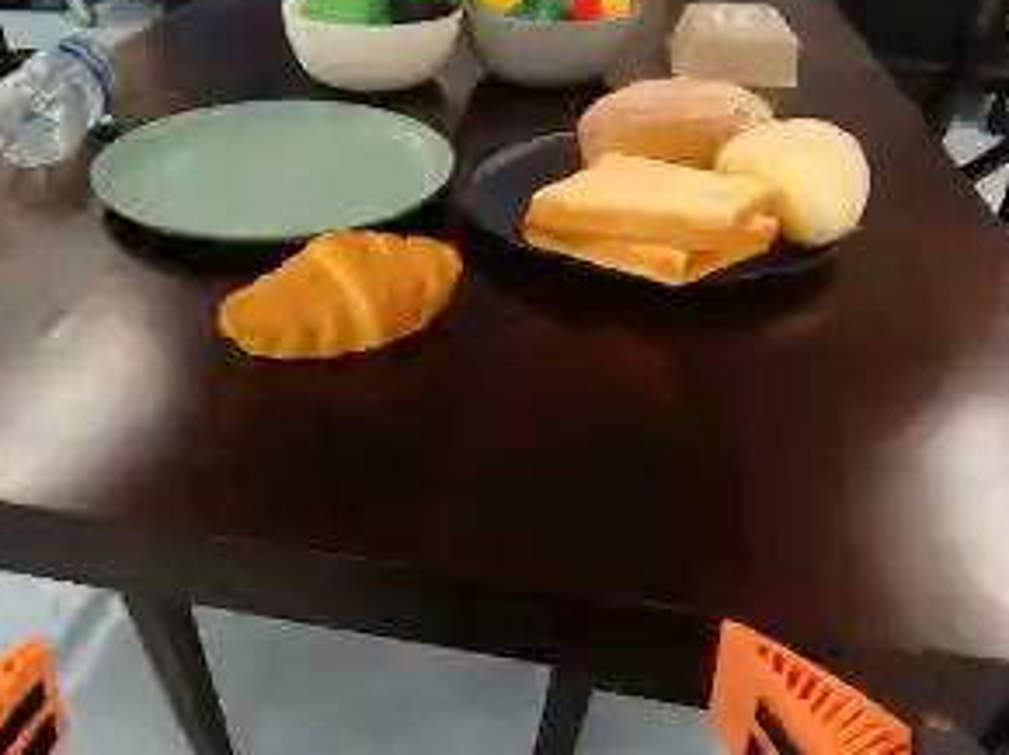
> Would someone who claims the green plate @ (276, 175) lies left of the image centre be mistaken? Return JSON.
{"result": "no"}
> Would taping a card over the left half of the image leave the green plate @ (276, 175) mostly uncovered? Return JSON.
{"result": "no"}
